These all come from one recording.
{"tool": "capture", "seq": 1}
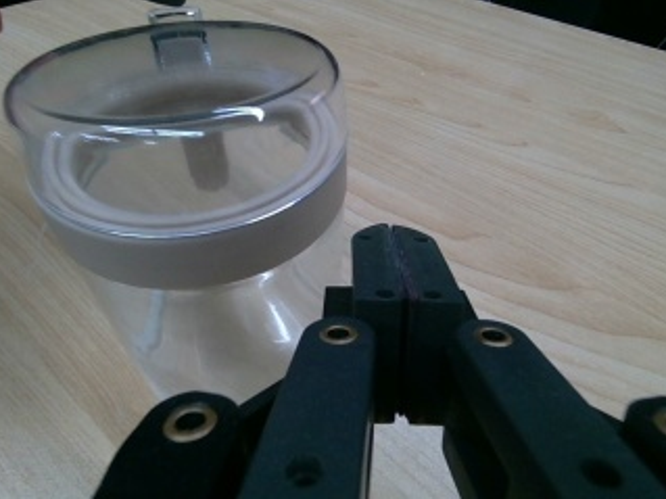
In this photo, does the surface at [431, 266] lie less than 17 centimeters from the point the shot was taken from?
Yes
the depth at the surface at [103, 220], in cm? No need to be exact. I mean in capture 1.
10 centimeters
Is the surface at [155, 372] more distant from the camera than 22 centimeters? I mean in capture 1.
No
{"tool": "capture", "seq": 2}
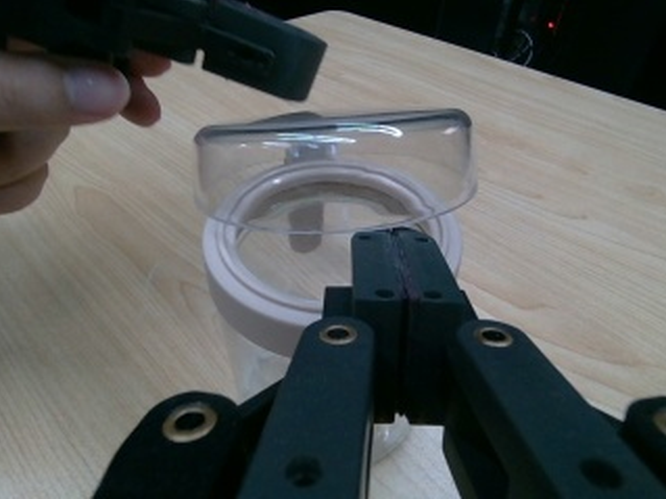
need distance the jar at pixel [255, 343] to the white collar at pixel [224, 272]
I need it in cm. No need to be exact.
2 centimeters
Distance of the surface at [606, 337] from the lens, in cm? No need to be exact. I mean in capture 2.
22 centimeters
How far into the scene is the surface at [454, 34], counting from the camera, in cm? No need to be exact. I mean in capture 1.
41 centimeters
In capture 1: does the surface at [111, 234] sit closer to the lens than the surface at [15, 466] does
Yes
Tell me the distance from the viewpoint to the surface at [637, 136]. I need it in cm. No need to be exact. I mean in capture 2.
39 centimeters
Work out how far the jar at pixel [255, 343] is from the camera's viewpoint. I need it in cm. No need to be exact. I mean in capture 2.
12 centimeters
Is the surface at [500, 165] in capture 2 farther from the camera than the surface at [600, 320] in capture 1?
Yes
